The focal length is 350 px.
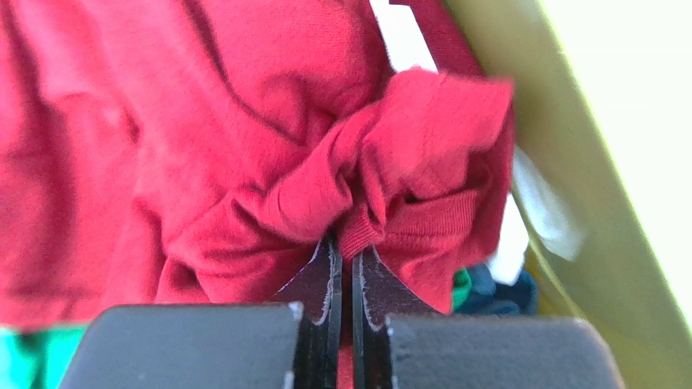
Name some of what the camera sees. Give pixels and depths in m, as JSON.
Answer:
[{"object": "red t-shirt", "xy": [243, 146], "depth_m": 0.115}, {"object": "green t-shirt", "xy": [33, 349], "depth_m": 0.140}]

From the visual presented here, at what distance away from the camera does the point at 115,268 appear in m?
0.140

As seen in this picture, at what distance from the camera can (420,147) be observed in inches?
4.03

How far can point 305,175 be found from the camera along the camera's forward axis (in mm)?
107

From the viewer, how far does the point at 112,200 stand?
0.145m

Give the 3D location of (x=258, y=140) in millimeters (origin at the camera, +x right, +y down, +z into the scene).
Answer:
(-30, -19, 115)

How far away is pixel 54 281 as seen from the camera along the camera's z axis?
142 mm

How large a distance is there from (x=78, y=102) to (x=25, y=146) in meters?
0.026

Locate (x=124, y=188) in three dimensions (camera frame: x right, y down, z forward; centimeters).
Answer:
(-9.4, -0.4, 14.4)

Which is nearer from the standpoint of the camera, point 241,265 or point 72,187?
point 241,265

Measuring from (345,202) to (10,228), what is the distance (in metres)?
0.134

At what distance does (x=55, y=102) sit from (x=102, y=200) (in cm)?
4.2

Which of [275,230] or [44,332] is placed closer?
[275,230]

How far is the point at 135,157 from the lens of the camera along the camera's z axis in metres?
0.142

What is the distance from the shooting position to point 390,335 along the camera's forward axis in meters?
0.033

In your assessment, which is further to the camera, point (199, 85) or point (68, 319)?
point (68, 319)

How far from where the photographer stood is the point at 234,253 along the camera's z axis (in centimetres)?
11.5
